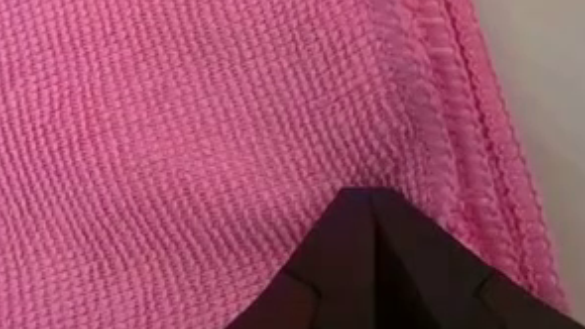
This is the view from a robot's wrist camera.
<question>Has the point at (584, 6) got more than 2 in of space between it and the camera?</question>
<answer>yep</answer>
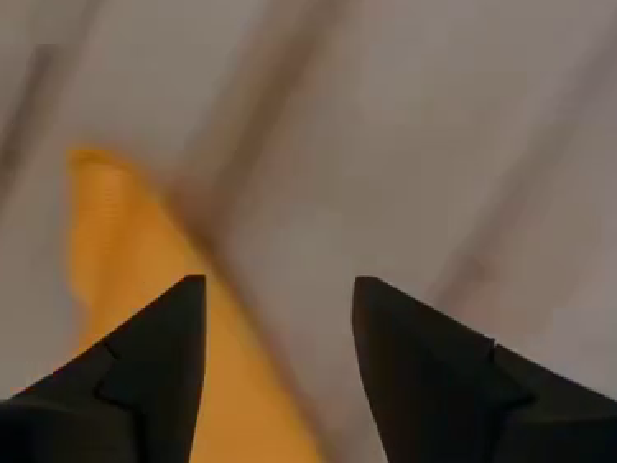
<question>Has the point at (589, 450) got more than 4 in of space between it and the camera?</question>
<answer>nope</answer>
